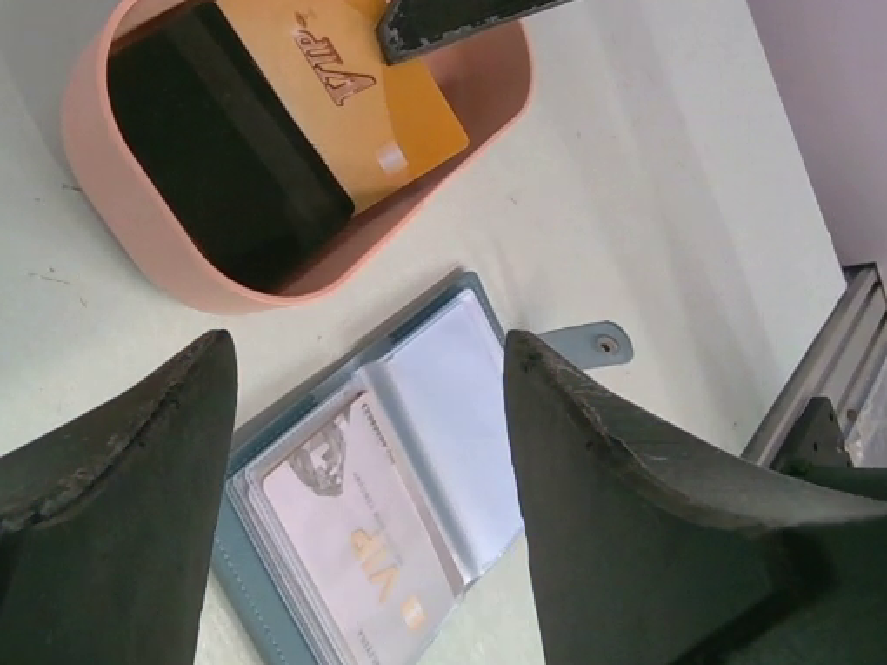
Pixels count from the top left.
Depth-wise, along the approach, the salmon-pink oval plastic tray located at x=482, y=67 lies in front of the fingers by 19 centimeters.
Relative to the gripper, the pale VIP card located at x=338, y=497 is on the left.
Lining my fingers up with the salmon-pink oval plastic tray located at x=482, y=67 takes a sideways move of 5 centimeters to the right.
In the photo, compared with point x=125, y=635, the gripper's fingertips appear higher.
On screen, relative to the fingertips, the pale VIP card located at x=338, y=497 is lower.
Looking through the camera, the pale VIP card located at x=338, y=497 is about 25 centimeters away.
